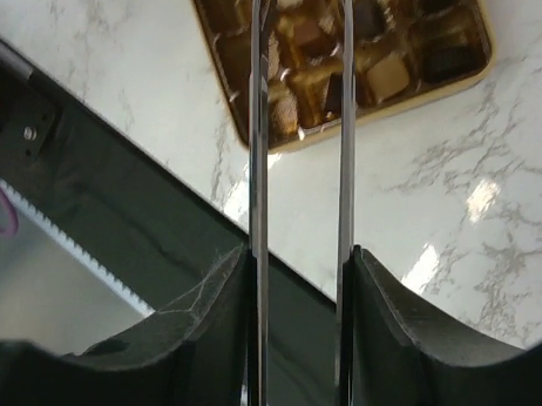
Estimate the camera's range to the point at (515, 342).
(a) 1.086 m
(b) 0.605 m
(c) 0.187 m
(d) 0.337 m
d
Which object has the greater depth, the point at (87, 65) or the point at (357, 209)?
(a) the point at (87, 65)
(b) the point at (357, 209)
a
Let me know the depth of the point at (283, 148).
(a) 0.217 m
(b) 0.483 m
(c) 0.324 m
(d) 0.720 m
c
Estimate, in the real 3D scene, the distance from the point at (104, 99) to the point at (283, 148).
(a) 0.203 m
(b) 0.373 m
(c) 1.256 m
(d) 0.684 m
a
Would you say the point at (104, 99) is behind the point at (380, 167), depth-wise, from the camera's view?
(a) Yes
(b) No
a
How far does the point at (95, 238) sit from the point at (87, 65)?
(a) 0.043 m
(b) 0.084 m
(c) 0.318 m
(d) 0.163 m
d
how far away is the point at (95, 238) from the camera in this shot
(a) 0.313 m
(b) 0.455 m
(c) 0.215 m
b
